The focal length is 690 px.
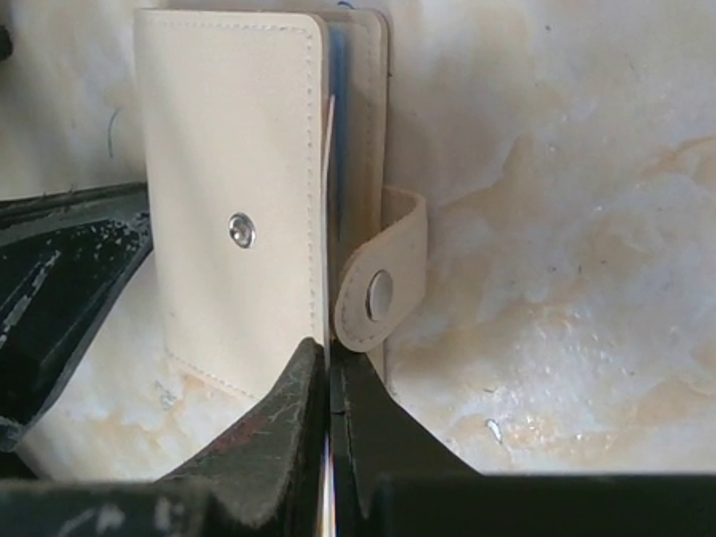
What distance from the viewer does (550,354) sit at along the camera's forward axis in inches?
6.21

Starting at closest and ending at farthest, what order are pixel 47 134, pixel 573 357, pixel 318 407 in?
1. pixel 318 407
2. pixel 573 357
3. pixel 47 134

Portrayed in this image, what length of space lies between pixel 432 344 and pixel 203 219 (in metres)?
0.07

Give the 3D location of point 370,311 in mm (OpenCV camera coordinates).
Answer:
(3, 10, 156)

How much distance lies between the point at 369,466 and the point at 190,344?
5.23 inches

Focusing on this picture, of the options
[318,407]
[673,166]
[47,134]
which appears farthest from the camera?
[47,134]

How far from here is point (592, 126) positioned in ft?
0.45

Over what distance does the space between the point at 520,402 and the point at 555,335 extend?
21 mm

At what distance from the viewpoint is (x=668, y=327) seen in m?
0.14

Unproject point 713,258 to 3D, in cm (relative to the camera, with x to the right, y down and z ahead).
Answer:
(6.7, -0.2, 13.1)

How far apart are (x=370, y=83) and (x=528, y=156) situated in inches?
1.61

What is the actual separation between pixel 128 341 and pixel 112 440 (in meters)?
0.06

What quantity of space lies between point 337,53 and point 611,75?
6.2 cm

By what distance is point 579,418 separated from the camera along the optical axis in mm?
159

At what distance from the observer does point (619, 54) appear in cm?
12.9

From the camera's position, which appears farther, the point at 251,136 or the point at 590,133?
the point at 251,136

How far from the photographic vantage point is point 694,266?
133mm

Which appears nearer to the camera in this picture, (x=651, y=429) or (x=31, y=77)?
(x=651, y=429)

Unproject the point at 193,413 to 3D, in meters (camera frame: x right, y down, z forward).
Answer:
(-0.061, 0.053, 0.255)

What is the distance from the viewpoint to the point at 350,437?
0.09 meters

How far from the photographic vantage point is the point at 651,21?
12.4cm

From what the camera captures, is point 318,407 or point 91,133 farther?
point 91,133

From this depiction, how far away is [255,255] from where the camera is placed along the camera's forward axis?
0.17 meters
